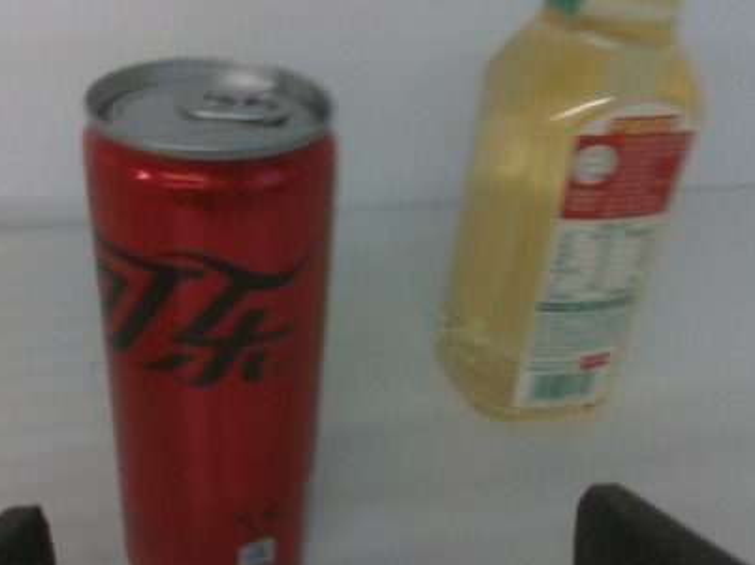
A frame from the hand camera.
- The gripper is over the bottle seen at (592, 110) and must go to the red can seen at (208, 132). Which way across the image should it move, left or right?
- left
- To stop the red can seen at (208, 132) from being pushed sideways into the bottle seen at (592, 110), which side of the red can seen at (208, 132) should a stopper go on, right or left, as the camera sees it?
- right
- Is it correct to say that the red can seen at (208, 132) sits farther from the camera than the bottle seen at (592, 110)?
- no
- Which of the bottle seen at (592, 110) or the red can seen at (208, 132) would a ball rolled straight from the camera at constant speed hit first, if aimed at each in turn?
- the red can
